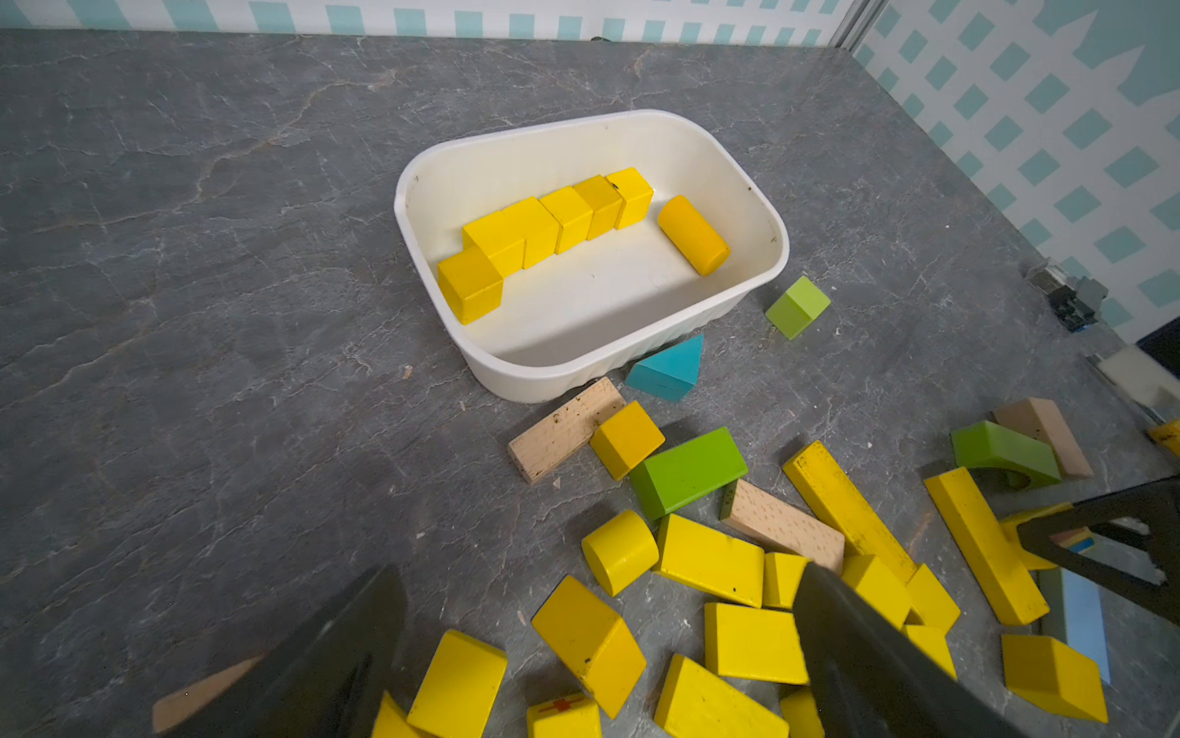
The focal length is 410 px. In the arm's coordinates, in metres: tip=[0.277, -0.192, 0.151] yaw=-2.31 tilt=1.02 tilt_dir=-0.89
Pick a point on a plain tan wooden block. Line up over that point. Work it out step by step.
Plain tan wooden block: pixel (547, 444)
Where the gripper would land: (530, 606)
Gap right in the picture ~ 0.002 m
Gap up in the picture ~ 0.076 m
Picture right, in the arm's axes = (cos(yaw), sin(yaw)) = (cos(-2.31), sin(-2.31)) = (-0.674, -0.739)
Picture up, in the arm's axes = (-sin(yaw), cos(yaw)) = (0.739, -0.674)
Move = gap right * picture right + gap up * picture up = 0.002 * (-0.674, -0.739) + 0.076 * (0.739, -0.674) = (0.055, -0.053) m
New position = tip + move = (0.277, -0.192) + (0.055, -0.053) = (0.332, -0.245) m
Length of the move = sqrt(0.055**2 + (-0.053)**2) = 0.076 m
Lined up before the move (within 0.02 m)? 0.076 >= 0.02, so no
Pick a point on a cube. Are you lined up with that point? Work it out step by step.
Cube: pixel (796, 309)
Where the gripper would land: (530, 606)
Gap right in the picture ~ 0.188 m
Gap up in the picture ~ 0.188 m
Picture right, in the arm's axes = (cos(yaw), sin(yaw)) = (cos(-2.31), sin(-2.31)) = (-0.674, -0.739)
Picture up, in the arm's axes = (-sin(yaw), cos(yaw)) = (0.739, -0.674)
Move = gap right * picture right + gap up * picture up = 0.188 * (-0.674, -0.739) + 0.188 * (0.739, -0.674) = (0.012, -0.266) m
New position = tip + move = (0.277, -0.192) + (0.012, -0.266) = (0.289, -0.458) m
Length of the move = sqrt(0.012**2 + (-0.266)**2) = 0.266 m
Lined up (within 0.02 m)? 0.266 >= 0.02, so no
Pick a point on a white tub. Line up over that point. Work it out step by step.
White tub: pixel (616, 296)
Where the gripper would land: (530, 606)
Gap right in the picture ~ 0.050 m
Gap up in the picture ~ 0.192 m
Picture right, in the arm's axes = (cos(yaw), sin(yaw)) = (cos(-2.31), sin(-2.31)) = (-0.674, -0.739)
Picture up, in the arm's axes = (-sin(yaw), cos(yaw)) = (0.739, -0.674)
Move = gap right * picture right + gap up * picture up = 0.050 * (-0.674, -0.739) + 0.192 * (0.739, -0.674) = (0.108, -0.166) m
New position = tip + move = (0.277, -0.192) + (0.108, -0.166) = (0.385, -0.358) m
Length of the move = sqrt(0.108**2 + (-0.166)**2) = 0.198 m
Lined up before the move (within 0.02 m)? 0.198 >= 0.02, so no
